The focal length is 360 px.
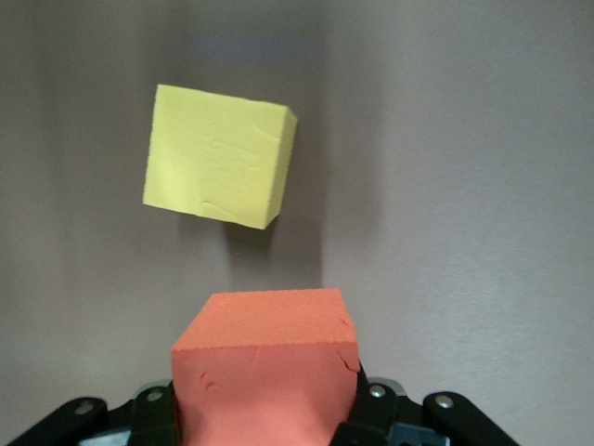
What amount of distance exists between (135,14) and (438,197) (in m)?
0.227

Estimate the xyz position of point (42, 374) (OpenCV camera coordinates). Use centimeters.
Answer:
(-21.7, 12.7, 30.1)

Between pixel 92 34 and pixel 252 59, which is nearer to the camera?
pixel 252 59

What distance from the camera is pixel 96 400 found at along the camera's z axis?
110 millimetres

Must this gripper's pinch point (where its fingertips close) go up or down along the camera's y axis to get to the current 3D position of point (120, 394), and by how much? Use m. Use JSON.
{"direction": "down", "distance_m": 0.077}

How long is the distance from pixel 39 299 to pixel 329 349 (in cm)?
28.4

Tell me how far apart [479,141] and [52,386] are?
1.229 ft

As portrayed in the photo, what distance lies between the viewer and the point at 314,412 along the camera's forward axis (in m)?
0.109

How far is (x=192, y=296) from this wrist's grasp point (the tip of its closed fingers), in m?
0.115

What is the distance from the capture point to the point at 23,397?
0.310 meters

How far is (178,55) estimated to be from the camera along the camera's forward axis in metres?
0.231

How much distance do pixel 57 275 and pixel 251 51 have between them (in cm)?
22.6

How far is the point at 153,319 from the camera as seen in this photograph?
268 millimetres

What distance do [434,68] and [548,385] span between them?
0.656 ft

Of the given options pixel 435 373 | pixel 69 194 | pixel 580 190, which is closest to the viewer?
pixel 580 190

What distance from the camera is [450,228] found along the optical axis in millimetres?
213

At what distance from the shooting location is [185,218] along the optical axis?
0.247 metres

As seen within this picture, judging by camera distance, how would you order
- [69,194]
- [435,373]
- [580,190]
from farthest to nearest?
[69,194] → [435,373] → [580,190]

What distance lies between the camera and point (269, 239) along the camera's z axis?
0.237 meters

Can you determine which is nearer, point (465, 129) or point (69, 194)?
point (465, 129)

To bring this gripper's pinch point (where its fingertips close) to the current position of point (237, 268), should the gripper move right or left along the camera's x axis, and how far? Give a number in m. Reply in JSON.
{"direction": "left", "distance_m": 0.032}

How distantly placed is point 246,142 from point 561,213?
0.176 m

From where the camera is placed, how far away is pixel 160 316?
0.876 ft

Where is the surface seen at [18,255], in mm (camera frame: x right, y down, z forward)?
(-226, 25, 285)

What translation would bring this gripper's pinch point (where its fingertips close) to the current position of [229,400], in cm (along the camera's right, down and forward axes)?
(-1.0, -0.6, -5.6)

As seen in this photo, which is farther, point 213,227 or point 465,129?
point 213,227

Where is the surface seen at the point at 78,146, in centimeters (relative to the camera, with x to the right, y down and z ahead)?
(-15.9, -5.6, 25.7)
